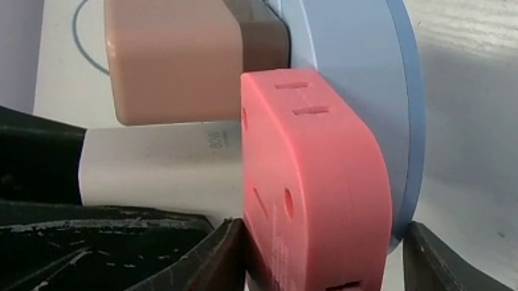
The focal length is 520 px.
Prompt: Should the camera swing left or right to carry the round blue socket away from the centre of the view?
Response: left

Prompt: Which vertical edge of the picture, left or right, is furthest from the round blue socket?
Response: left

